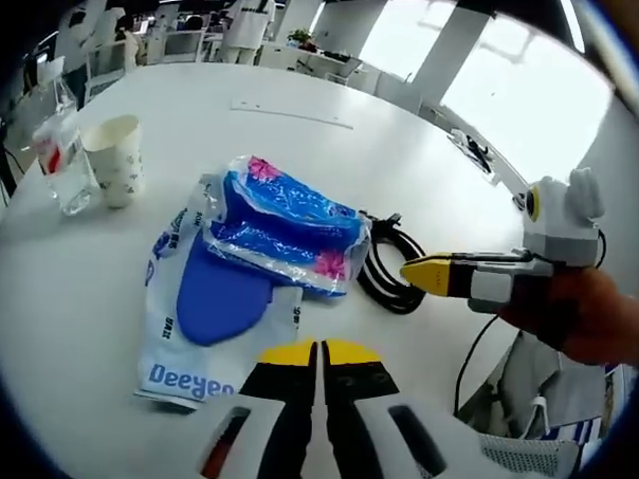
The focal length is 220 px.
From the camera's point of view, which is nearer: the point at (154,202) or the point at (425,108)? Answer: the point at (154,202)
From the camera's point of view, which is nearer: the point at (254,125) or the point at (344,265)? Answer: the point at (344,265)
From the camera's point of view, which is nearer: the point at (436,186) or the point at (438,131)? Answer: the point at (436,186)
